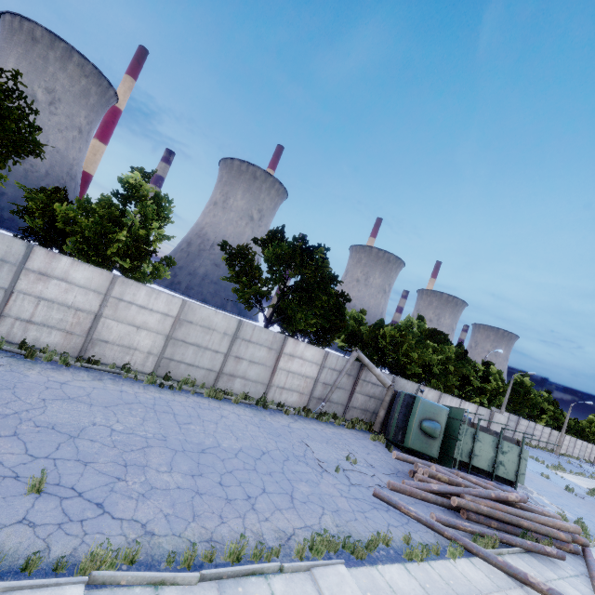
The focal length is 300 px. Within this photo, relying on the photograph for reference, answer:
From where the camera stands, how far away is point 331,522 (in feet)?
26.2

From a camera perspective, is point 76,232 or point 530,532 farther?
point 76,232

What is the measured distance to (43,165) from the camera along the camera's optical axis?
6819 cm

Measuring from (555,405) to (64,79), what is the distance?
5013 inches

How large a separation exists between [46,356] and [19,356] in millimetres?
704

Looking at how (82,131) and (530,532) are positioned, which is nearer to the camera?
(530,532)

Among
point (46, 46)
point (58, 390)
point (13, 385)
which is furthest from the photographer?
point (46, 46)

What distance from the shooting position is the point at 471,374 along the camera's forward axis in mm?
28375

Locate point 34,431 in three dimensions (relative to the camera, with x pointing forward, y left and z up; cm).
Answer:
(701, 619, -317)

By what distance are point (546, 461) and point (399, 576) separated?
43927 mm

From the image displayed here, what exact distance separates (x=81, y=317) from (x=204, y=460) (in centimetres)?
800

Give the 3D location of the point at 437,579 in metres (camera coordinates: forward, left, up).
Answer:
(7.42, -3.49, -7.04)

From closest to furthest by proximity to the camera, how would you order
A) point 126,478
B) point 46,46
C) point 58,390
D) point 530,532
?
point 126,478
point 58,390
point 530,532
point 46,46

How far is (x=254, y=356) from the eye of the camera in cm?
1580

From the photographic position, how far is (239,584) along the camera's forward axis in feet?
17.2

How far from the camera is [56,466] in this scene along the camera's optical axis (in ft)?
20.5

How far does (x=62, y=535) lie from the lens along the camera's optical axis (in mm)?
4879

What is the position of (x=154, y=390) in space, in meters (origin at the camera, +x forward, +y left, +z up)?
(11.98, 5.75, -3.76)

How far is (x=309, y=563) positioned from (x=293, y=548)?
0.57 meters

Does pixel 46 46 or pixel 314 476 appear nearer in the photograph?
pixel 314 476

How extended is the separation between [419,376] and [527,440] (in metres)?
41.0

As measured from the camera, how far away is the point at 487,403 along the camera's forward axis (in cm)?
2977

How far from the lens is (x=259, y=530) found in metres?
6.71
